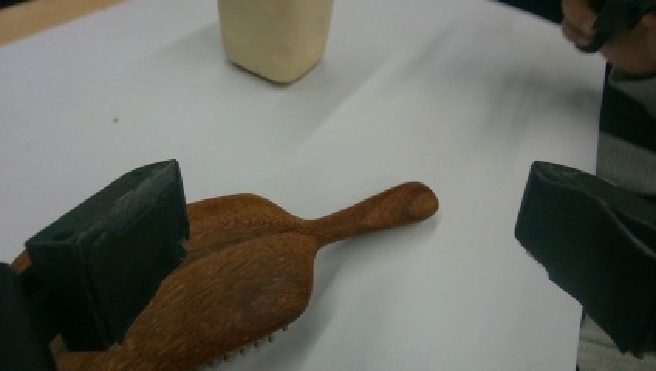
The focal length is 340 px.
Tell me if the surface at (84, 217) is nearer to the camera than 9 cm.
Yes
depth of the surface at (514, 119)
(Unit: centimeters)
I'd say 33.8 cm.
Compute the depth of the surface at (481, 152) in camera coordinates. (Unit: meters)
I'd estimate 0.302 m.
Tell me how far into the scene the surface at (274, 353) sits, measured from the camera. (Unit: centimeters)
I'd say 18.0 cm.
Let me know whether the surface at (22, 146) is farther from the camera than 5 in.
Yes
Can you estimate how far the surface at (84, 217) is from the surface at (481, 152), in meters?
Close to 0.305 m.
